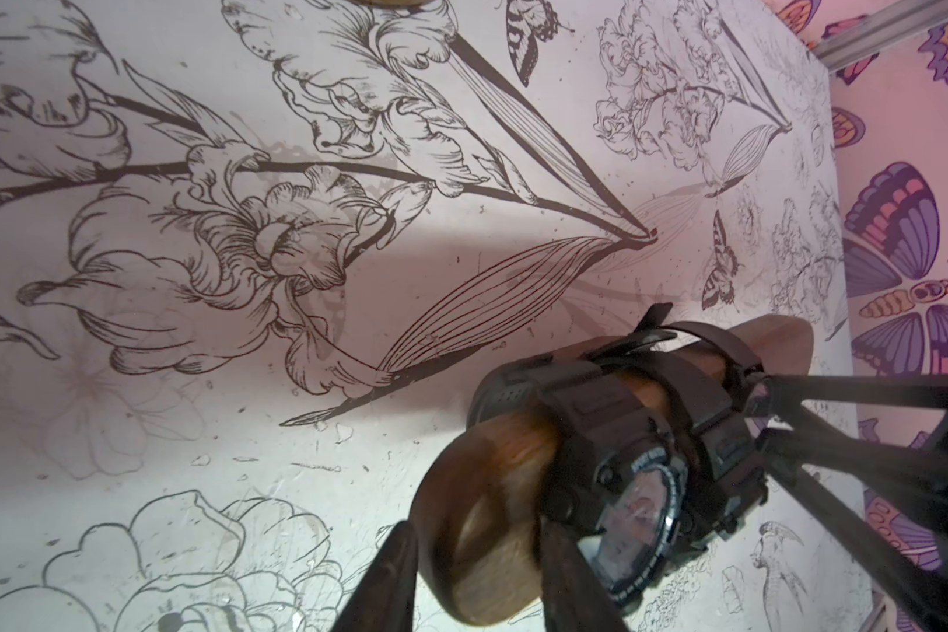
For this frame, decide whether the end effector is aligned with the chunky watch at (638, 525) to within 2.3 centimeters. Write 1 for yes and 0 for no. 0
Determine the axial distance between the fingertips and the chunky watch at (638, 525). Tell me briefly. The approach depth from the fingertips to the chunky watch at (638, 525) is about 1.4 centimeters.
